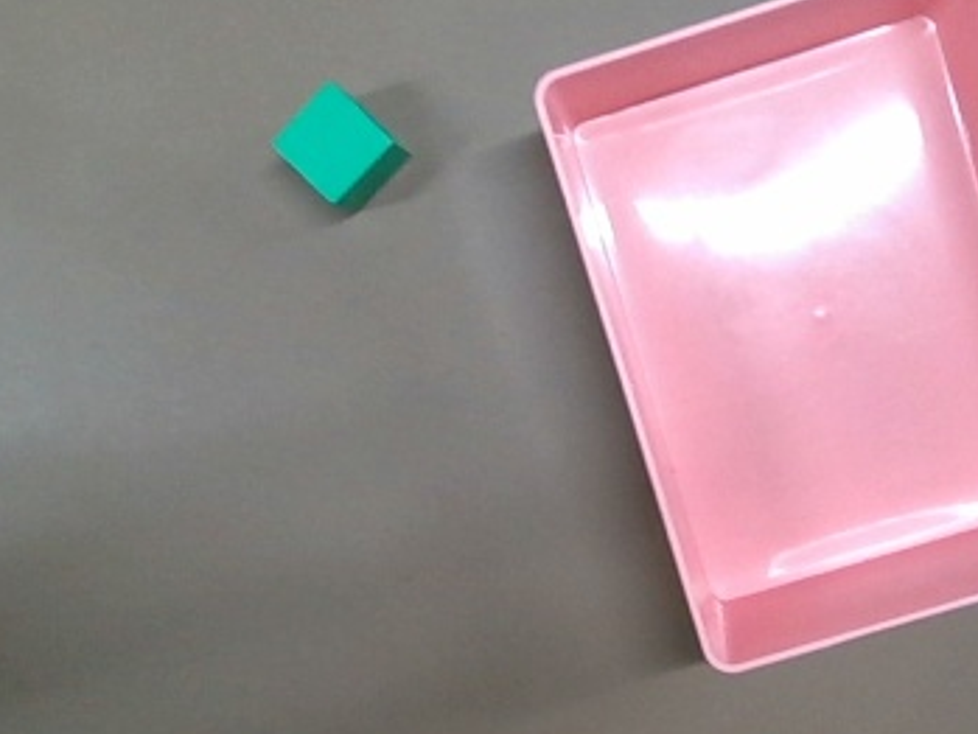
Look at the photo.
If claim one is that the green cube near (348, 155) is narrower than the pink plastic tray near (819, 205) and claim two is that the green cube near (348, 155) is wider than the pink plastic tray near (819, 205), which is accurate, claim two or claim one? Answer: claim one
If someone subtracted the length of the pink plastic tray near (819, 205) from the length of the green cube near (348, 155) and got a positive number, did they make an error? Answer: yes
